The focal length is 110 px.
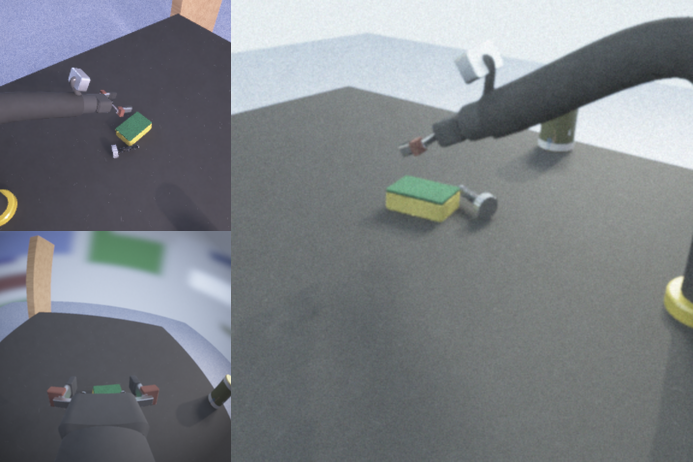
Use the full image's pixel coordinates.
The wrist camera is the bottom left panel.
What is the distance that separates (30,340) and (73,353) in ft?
0.69

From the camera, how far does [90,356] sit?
1.224 ft

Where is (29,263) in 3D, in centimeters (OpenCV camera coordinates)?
(-71.5, -73.4, 56.5)

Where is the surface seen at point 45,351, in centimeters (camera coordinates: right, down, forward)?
(-24.5, 1.9, 34.0)

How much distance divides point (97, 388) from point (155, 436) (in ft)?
0.59

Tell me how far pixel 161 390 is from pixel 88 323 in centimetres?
49.3

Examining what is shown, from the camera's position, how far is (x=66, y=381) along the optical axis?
266mm

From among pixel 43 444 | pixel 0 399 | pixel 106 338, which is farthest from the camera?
pixel 106 338

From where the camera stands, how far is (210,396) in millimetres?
276

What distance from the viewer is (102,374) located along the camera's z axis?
319 millimetres

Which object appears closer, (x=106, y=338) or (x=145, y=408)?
(x=145, y=408)

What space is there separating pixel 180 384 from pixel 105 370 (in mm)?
270

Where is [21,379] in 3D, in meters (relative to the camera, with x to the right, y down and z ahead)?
(-0.255, 0.094, 0.220)

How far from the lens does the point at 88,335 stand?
1.612 feet

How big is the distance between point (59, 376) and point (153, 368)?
313mm

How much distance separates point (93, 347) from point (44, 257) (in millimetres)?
1098

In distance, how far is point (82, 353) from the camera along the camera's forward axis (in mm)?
378

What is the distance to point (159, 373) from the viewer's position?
1.208 feet

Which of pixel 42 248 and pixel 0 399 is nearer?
pixel 0 399

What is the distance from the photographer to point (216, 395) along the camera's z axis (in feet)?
0.83

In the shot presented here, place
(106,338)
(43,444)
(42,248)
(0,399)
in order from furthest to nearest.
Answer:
(42,248) → (106,338) → (0,399) → (43,444)

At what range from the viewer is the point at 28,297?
0.74 meters

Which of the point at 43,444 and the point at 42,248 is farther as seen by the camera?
the point at 42,248
